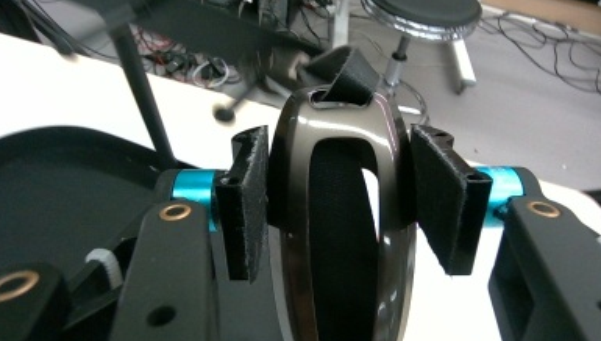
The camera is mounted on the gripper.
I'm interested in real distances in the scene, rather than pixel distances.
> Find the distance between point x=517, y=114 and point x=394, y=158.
approx. 68.5 inches
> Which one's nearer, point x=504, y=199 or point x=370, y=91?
point x=504, y=199
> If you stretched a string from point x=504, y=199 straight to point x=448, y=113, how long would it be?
approx. 60.2 inches
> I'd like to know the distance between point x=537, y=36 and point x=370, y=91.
approx. 98.9 inches
